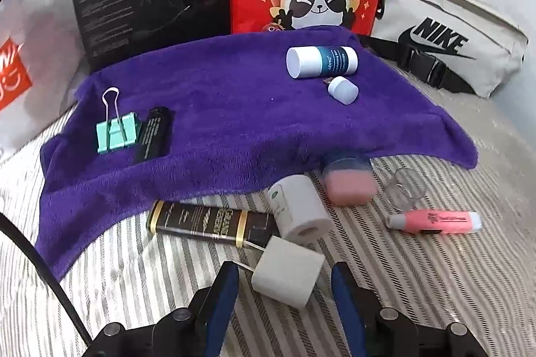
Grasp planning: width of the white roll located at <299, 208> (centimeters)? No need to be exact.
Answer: 3 cm
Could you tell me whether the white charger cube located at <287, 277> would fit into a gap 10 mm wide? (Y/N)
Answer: N
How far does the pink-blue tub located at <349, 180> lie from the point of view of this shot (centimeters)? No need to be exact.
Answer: 15 cm
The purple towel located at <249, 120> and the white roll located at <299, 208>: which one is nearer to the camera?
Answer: the white roll
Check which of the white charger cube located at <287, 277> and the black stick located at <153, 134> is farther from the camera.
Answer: the black stick
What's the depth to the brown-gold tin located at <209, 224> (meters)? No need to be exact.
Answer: 0.13 m
